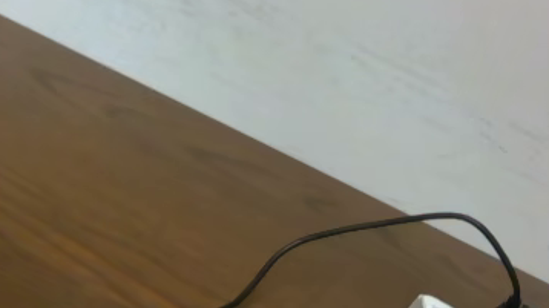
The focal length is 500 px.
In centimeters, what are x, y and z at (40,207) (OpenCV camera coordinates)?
(-17.3, 4.0, 35.7)

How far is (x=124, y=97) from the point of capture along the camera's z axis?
57.9cm

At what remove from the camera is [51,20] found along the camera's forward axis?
2.061 ft

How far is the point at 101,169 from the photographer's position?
17.09 inches

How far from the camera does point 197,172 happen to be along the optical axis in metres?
0.50

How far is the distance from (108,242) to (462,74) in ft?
1.37

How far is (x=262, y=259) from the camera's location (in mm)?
417

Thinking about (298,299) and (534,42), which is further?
(534,42)

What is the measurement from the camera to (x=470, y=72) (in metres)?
0.56

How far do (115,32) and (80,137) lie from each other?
203 millimetres

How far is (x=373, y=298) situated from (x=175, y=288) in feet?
0.61

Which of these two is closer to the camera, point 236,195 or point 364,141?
point 236,195

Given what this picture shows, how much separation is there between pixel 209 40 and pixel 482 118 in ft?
1.07

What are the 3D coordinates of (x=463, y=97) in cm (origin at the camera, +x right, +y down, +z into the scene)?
(21.1, -6.2, 57.5)

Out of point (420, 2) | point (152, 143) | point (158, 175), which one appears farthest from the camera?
point (420, 2)

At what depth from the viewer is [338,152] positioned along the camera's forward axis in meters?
0.62

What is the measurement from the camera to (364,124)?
606mm

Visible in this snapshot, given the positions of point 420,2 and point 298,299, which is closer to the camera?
point 298,299

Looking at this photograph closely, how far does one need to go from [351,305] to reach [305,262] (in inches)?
2.19

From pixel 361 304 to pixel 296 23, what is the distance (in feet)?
1.05

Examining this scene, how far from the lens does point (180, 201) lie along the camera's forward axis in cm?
44.2

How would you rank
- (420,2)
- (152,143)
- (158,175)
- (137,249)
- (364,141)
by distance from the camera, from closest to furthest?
(137,249), (158,175), (152,143), (420,2), (364,141)

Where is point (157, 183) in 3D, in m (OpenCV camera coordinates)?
(-0.108, 0.027, 0.451)
